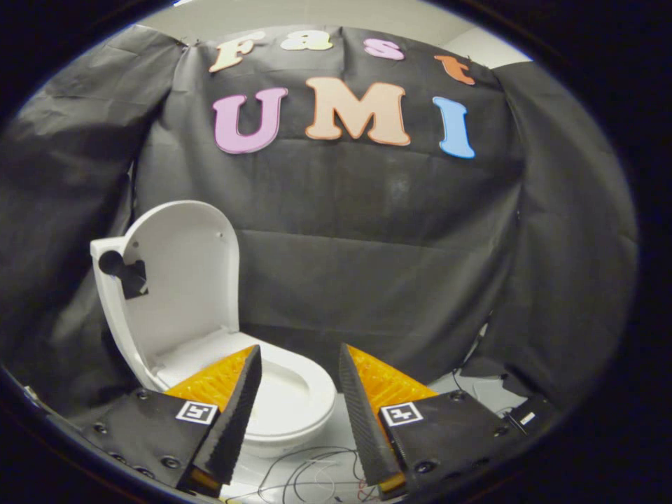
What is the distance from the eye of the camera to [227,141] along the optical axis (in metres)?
0.682

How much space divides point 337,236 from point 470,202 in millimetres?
514

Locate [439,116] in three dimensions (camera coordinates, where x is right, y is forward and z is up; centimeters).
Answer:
(39.6, 62.5, 56.0)

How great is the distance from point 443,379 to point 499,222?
2.694 ft

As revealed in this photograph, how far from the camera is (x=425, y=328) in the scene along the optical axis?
796mm

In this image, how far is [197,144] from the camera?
2.250 feet

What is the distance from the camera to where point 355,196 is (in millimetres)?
727

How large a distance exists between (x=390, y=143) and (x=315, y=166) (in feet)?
0.874

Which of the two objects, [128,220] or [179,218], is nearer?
[179,218]

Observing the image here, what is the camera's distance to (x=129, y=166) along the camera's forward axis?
1.908ft

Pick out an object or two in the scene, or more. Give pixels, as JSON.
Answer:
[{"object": "tank", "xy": [107, 279]}, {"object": "small white toilet", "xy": [276, 391]}]

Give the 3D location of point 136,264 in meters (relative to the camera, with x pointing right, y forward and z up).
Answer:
(-0.328, 0.275, -0.021)

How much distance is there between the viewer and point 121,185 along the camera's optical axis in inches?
22.41

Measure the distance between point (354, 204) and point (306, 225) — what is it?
0.589ft

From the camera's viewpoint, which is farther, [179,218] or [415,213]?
[415,213]

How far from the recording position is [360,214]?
74.1cm

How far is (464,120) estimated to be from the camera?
620 millimetres
